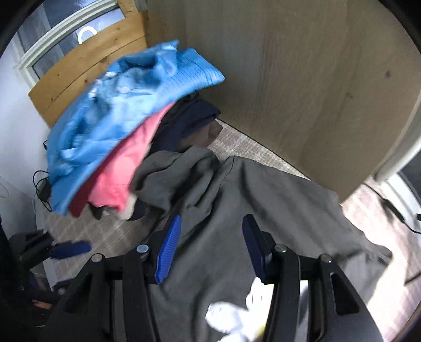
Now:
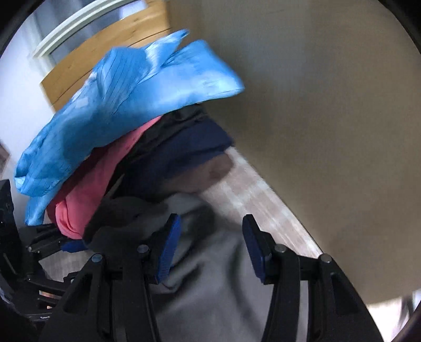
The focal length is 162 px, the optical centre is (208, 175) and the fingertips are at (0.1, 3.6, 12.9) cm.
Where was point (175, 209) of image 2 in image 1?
[195, 155]
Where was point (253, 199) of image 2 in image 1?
[239, 146]
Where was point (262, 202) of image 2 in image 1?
[246, 146]
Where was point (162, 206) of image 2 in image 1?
[187, 154]
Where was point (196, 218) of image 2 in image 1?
[211, 158]
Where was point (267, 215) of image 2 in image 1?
[251, 153]
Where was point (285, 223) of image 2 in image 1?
[264, 155]
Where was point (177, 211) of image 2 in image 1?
[198, 155]
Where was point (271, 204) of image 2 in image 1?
[252, 146]
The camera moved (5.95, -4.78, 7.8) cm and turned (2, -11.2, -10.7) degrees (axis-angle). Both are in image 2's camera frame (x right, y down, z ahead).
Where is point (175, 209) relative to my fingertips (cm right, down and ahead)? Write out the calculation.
Same point in image 1: (195, 155)
Lens distortion: small
With the camera's turn undone = (195, 155) rotated by (-2, 11.2, 10.7) degrees = (230, 162)
Disparity in x = 230 - 175 = 55 px
Pixels from centre = 230 - 208 = 22 px
Depth = (focal length * move right - pixels from centre * move ahead) / disparity = (162 * 5.95 - 22 * 7.8) / 55 = (963.9 - 171.6) / 55 = 792.3 / 55 = 14.4 cm
Right of the camera = (x - centre x) * depth / focal length = (175 - 208) * 14.4 / 162 = -2.9 cm
Down from the camera = (y - centre y) * depth / focal length = (209 - 175) * 14.4 / 162 = 3.0 cm
Offset = (right, down, depth) - fingertips = (-2.9, 3.0, 14.4) - (0.1, 3.6, 12.9) = (-3.0, -0.6, 1.5) cm
Between the fingers? no
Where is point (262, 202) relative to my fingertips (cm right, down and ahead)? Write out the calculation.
Same point in image 1: (246, 146)
Lens distortion: small
With the camera's turn undone = (246, 146) rotated by (-2, 11.2, 10.7) degrees = (286, 161)
Disparity in y = 161 - 202 = -41 px
Pixels from centre = 161 - 175 = -14 px
Depth = (focal length * move down - pixels from centre * move ahead) / disparity = (162 * (-4.78) - (-14) * 7.8) / (-41) = (-774.36 - (-109.2)) / (-41) = -665.16 / (-41) = 16.2 cm
Right of the camera: about 5.6 cm
Down from the camera: about 2.8 cm
Offset = (right, down, depth) - fingertips = (5.6, 2.8, 16.2) - (0.1, 3.6, 12.9) = (5.5, -0.8, 3.3) cm
Between the fingers? no
